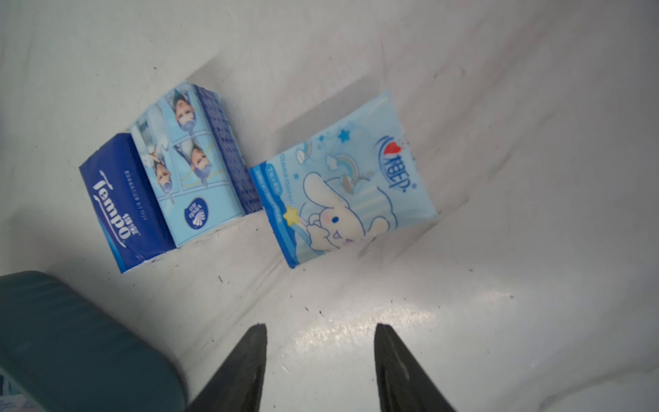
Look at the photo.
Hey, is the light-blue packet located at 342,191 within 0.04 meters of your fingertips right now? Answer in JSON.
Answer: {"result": false}
